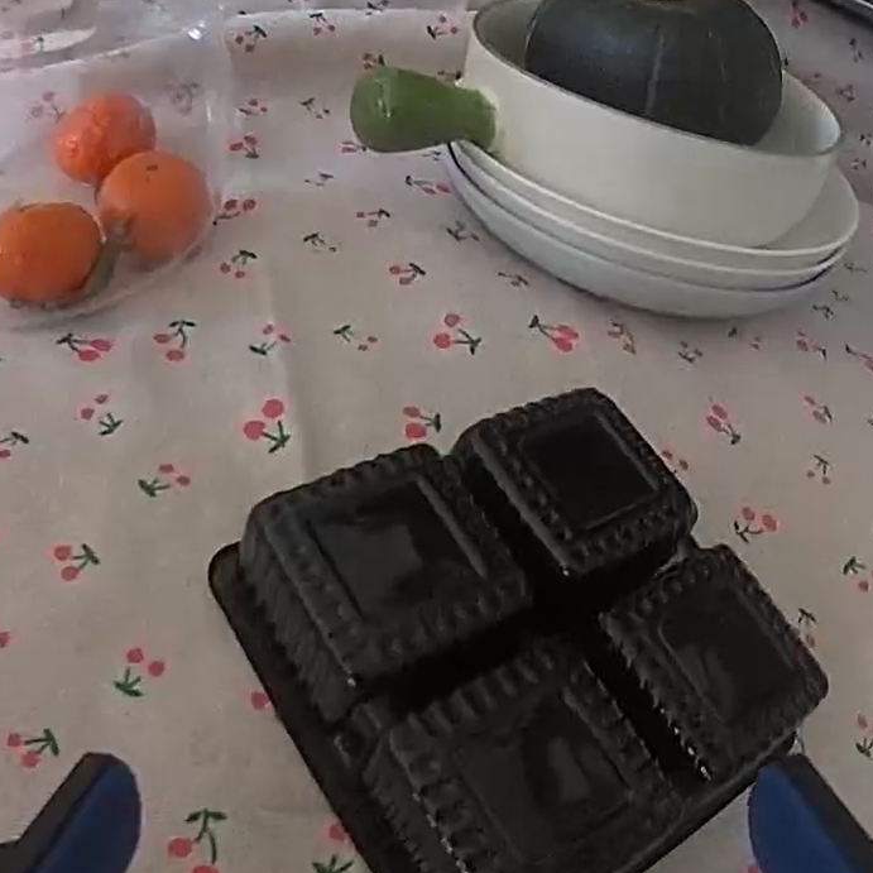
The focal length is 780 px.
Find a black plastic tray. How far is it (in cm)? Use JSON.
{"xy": [521, 679], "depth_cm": 14.7}
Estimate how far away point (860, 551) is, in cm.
22.6
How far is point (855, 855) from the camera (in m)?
0.08
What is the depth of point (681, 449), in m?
0.24
